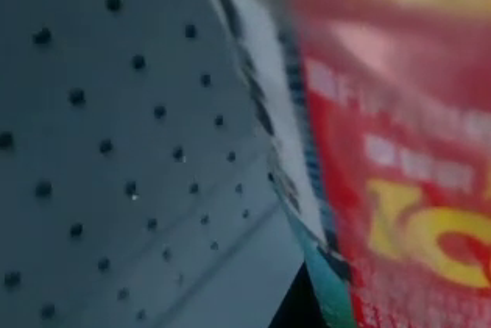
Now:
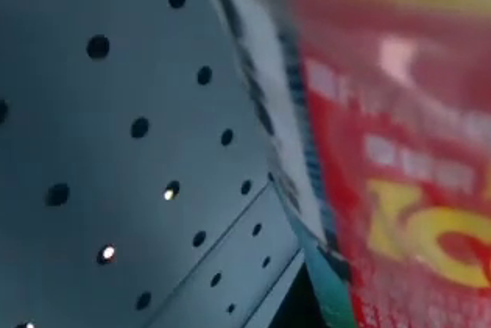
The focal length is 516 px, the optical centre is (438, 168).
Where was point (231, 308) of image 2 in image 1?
[248, 214]
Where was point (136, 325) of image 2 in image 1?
[188, 205]
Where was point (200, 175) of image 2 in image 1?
[238, 115]
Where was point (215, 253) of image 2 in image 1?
[242, 171]
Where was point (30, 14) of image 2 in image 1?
[162, 10]
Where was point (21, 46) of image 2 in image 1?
[156, 26]
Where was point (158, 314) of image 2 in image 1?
[202, 202]
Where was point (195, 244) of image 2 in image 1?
[230, 161]
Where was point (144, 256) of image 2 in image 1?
[198, 160]
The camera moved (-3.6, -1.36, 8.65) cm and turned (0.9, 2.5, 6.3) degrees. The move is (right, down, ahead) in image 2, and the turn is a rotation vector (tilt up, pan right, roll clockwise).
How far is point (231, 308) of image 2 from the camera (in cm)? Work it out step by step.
Same point in image 1: (248, 214)
Lens distortion: small
With the camera's turn undone = (248, 214) rotated by (-0.9, -2.5, -6.3) degrees = (228, 245)
Parallax in y = 245 − 308 = -63 px
Pixels from centre = 245 − 168 = 77 px
Depth = (focal length × move down − pixels from centre × move ahead) ÷ parallax = (516 × (-1.36) − 77 × 8.65) ÷ (-63) = (-701.76 − 666.05) ÷ (-63) = -1367.81 ÷ (-63) = 21.7 cm
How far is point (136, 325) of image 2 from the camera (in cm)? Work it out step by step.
Same point in image 1: (188, 205)
Lens distortion: small
With the camera's turn undone = (188, 205) rotated by (-0.9, -2.5, -6.3) degrees = (165, 243)
Parallax in y = 243 − 325 = -82 px
Pixels from centre = 243 − 168 = 75 px
Depth = (focal length × move down − pixels from centre × move ahead) ÷ parallax = (516 × (-1.36) − 75 × 8.65) ÷ (-82) = (-701.76 − 648.75) ÷ (-82) = -1350.51 ÷ (-82) = 16.5 cm
